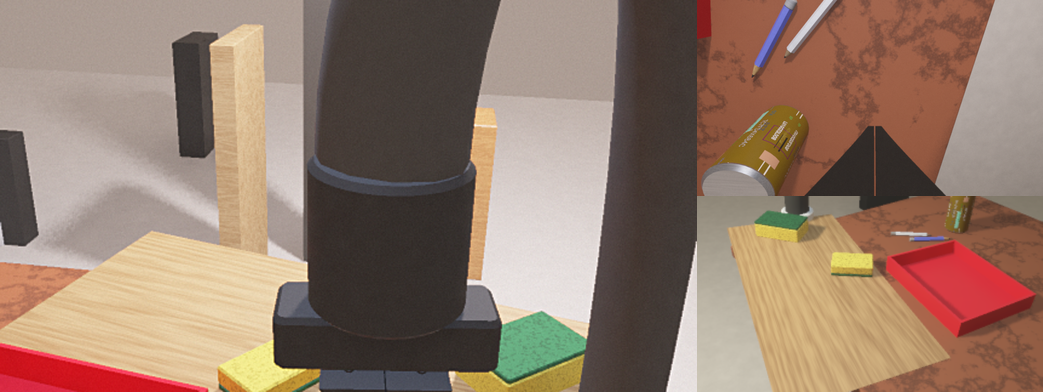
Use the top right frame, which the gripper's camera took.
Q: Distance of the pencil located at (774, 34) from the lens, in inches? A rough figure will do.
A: Looks like 9 in.
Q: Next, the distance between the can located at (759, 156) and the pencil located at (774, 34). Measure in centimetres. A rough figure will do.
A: Close to 13 cm.
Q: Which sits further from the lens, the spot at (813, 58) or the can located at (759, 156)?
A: Probably the spot at (813, 58).
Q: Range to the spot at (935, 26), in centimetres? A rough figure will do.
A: Roughly 24 cm from the viewpoint.
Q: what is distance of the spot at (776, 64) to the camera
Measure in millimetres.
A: I'd say 264 mm.
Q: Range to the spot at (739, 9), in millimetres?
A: About 238 mm.
